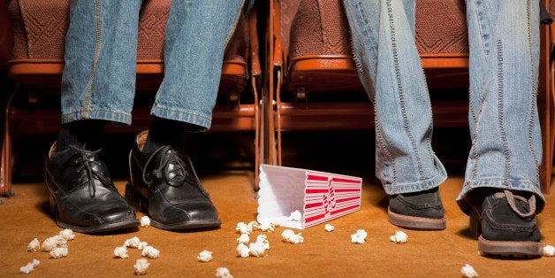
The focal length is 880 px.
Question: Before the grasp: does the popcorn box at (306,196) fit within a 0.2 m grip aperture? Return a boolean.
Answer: true

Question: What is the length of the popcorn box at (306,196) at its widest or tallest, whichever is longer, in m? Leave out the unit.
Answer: 0.23

